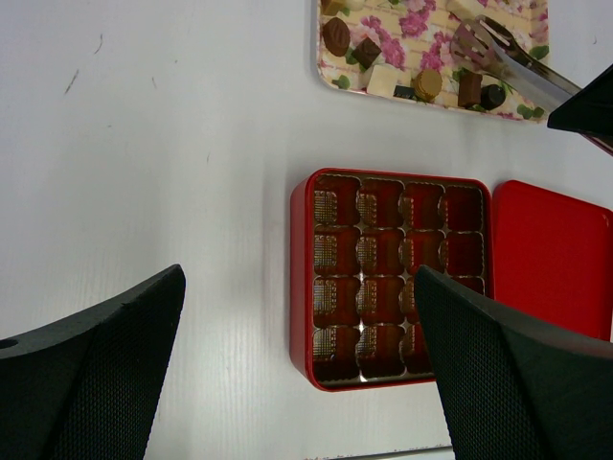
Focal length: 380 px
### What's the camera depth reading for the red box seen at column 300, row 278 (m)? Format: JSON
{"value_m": 0.318}

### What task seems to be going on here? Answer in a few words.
Packing chocolates into a box

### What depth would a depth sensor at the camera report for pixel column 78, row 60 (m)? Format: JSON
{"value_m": 0.312}

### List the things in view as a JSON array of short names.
["red box with compartments", "red lid or shallow tray", "flowered tray", "chocolate-like pieces", "metal gripping tool", "black gripper fingers", "white table"]

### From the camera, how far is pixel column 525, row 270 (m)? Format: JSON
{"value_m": 0.426}

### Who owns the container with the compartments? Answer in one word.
Unknown

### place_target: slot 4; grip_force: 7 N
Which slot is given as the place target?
Slot 4

